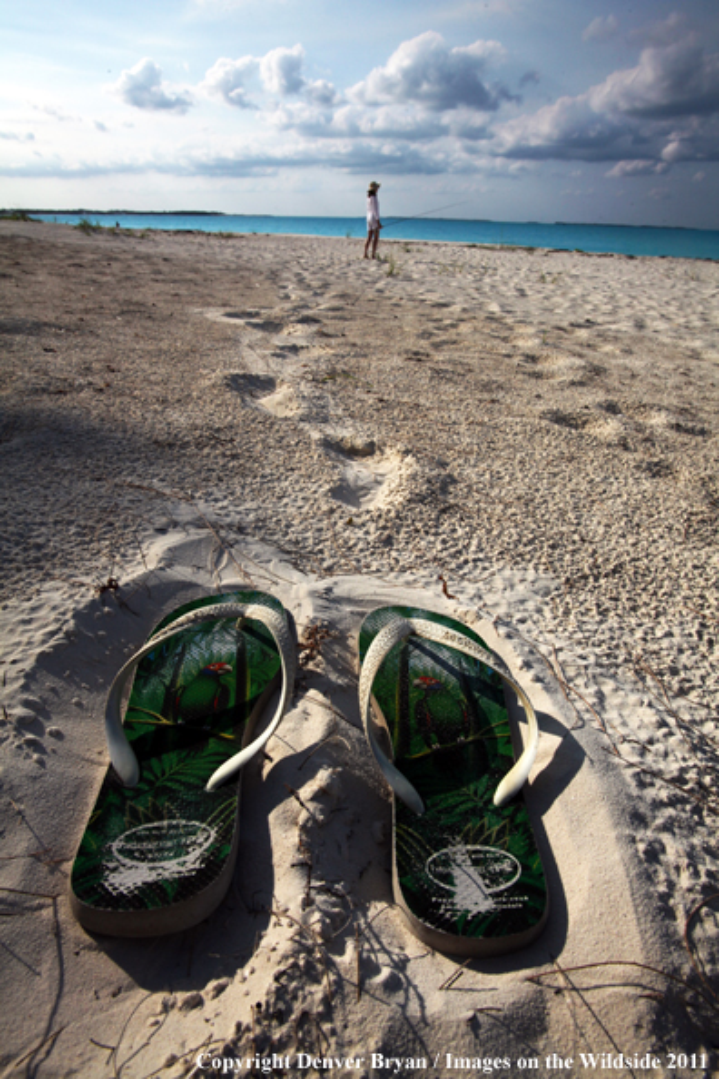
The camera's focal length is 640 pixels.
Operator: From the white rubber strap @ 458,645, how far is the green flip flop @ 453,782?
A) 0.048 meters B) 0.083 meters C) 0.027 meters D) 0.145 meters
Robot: B)
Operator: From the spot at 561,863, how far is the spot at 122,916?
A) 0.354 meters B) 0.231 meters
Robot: B)
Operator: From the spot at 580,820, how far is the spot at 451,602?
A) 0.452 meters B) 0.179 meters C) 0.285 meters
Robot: B)
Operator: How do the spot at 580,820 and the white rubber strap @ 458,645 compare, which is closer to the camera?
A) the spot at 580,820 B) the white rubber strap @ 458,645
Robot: A)
